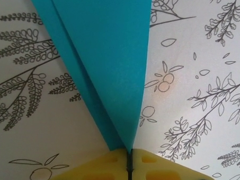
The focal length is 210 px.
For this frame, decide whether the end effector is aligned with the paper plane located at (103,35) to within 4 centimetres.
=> no
